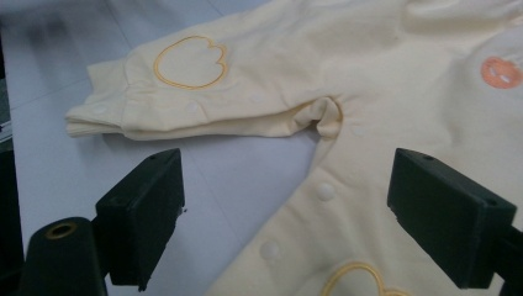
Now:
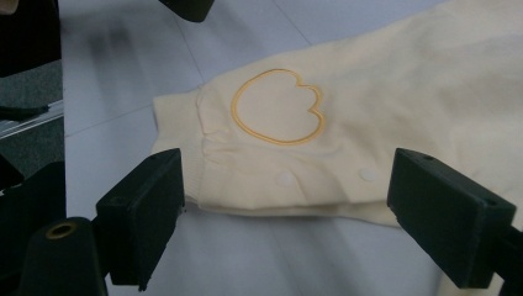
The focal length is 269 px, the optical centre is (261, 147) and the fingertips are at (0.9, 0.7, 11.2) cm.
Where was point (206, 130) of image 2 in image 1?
[130, 81]
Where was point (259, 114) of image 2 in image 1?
[177, 69]
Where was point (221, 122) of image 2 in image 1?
[143, 75]
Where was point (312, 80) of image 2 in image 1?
[221, 41]
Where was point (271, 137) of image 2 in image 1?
[186, 84]
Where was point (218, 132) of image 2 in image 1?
[140, 82]
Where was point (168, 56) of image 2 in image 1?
[102, 38]
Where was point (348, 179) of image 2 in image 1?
[241, 103]
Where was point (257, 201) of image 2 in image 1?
[169, 124]
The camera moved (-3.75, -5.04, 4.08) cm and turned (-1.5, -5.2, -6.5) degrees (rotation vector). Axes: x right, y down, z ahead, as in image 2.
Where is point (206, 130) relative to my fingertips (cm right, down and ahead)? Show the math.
Match in image 1: (130, 81)
Lens distortion: small
Corrected for the turn = (130, 81) rotated by (1.5, 5.2, 6.5) degrees = (166, 63)
Parallax in y = 63 - 130 = -67 px
Pixels from centre = 63 - 147 = -84 px
Depth = (focal length × move down - pixels from centre × move ahead) / parallax = (269 × (-5.04) - (-84) × 4.08) / (-67) = (-1355.76 - (-342.72)) / (-67) = -1013.04 / (-67) = 15.1 cm
Right of the camera = (x - centre x) × depth / focal length = (206 - 261) × 15.1 / 269 = -3.1 cm
Down from the camera = (y - centre y) × depth / focal length = (130 - 147) × 15.1 / 269 = -1.0 cm
Offset = (right, down, depth) - fingertips = (-3.1, -1.0, 15.1) - (0.9, 0.7, 11.2) = (-4.0, -1.7, 3.9) cm
Between the fingers? no
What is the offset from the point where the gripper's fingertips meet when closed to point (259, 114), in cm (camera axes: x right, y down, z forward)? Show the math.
Match in image 1: (177, 69)
Lens distortion: small
Corrected for the turn = (177, 69) rotated by (1.5, 5.2, 6.5) degrees = (212, 56)
Parallax in y = 56 - 114 = -58 px
Pixels from centre = 56 - 147 = -91 px
Depth = (focal length × move down - pixels from centre × move ahead) / parallax = (269 × (-5.04) - (-91) × 4.08) / (-58) = (-1355.76 - (-371.28)) / (-58) = -984.48 / (-58) = 17.0 cm
Right of the camera = (x - centre x) × depth / focal length = (259 - 261) × 17.0 / 269 = -0.1 cm
Down from the camera = (y - centre y) × depth / focal length = (114 - 147) × 17.0 / 269 = -2.1 cm
Offset = (right, down, depth) - fingertips = (-0.1, -2.1, 17.0) - (0.9, 0.7, 11.2) = (-1.0, -2.8, 5.8) cm
Between the fingers? no
